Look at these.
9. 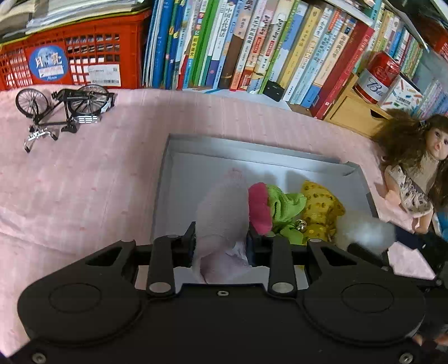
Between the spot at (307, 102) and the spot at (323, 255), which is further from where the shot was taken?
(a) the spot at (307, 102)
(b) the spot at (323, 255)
a
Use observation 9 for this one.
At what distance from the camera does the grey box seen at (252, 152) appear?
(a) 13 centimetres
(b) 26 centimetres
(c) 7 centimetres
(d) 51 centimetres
b
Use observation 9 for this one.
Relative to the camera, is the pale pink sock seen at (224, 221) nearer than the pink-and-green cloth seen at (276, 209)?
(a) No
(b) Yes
b
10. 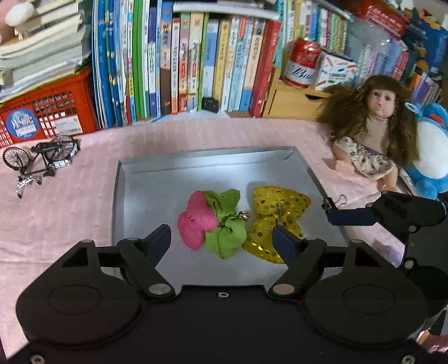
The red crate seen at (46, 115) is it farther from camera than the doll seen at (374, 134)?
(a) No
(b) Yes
a
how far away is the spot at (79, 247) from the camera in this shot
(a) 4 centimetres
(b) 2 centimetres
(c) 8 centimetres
c
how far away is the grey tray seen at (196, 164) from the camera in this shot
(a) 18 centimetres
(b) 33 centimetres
b
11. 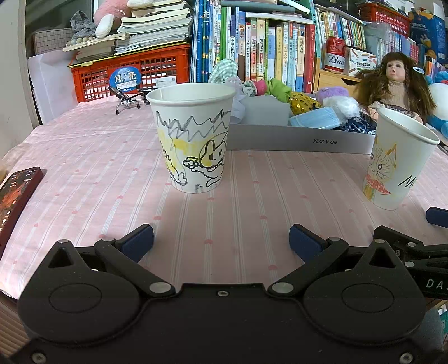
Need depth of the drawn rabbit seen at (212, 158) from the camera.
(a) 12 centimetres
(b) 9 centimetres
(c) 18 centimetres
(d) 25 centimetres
c
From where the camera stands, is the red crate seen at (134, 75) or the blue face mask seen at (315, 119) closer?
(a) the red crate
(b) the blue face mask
b
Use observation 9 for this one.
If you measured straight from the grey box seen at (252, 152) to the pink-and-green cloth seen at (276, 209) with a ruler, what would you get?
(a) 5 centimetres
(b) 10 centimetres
b
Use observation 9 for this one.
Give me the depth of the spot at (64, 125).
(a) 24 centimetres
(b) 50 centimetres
a
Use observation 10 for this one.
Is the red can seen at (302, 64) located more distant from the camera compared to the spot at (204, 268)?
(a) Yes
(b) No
a
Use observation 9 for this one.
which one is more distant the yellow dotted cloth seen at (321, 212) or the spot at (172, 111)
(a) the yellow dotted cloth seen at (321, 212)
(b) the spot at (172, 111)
b
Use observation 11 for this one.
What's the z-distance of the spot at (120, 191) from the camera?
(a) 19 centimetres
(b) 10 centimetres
a
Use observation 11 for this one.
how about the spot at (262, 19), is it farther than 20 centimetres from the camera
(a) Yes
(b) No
a
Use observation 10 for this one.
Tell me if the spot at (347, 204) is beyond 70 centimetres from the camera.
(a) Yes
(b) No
b
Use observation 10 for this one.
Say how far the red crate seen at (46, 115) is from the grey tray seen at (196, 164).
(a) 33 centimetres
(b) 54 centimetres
a
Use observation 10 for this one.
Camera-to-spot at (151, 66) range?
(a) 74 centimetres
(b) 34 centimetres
b
